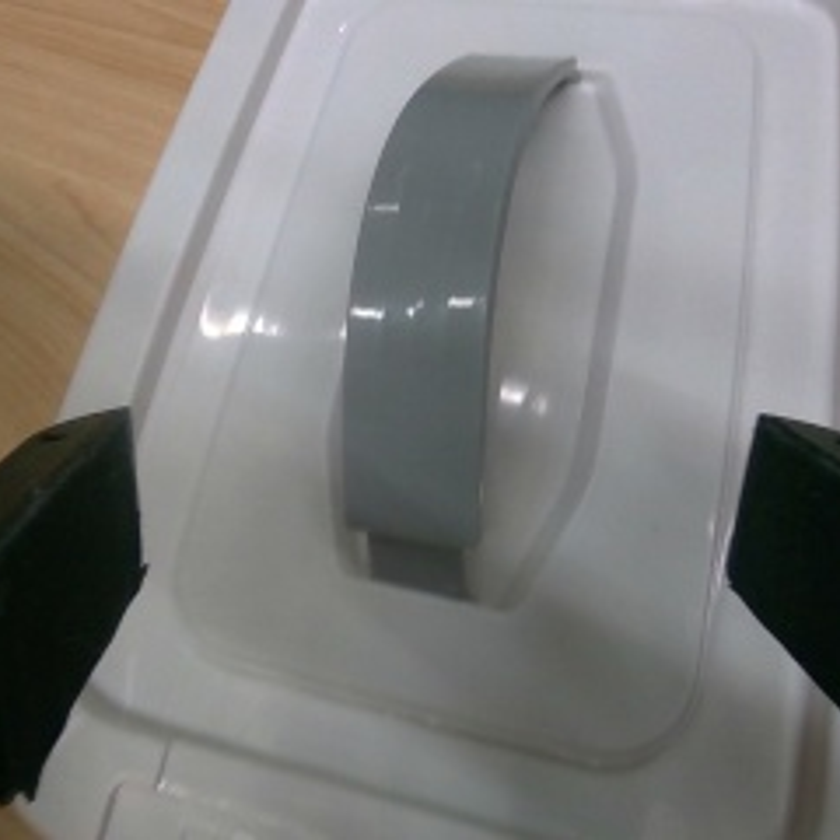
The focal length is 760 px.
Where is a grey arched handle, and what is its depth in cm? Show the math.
Pixel: (414, 386)
Opposite edges: (350, 294), (491, 323)
Span in pixels = sqrt((491 - 350)**2 + (323 - 294)**2) = 144 px
True span ~ 2.3 cm
Depth = focal length * true span / span in pixels = 760 * 2.3 / 144 = 12.1 cm
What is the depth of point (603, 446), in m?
0.156
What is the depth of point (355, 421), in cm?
12.7
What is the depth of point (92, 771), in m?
0.148
